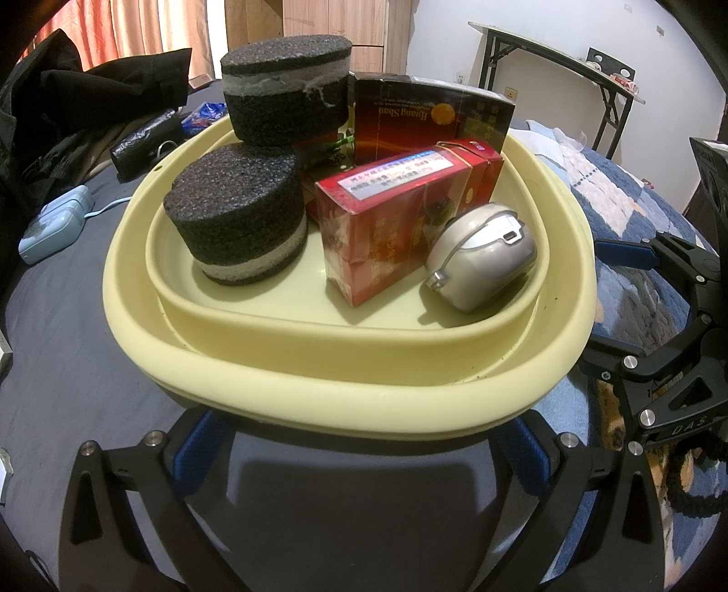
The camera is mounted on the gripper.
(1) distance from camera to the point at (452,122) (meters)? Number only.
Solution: 0.107
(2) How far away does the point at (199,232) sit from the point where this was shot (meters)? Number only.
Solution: 0.094
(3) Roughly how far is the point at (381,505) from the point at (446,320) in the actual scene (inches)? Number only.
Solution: 3.2
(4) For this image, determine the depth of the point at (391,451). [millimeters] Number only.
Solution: 100
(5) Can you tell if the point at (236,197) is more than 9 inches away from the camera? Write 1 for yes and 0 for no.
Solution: 0
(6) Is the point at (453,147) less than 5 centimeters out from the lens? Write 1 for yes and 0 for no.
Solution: 0
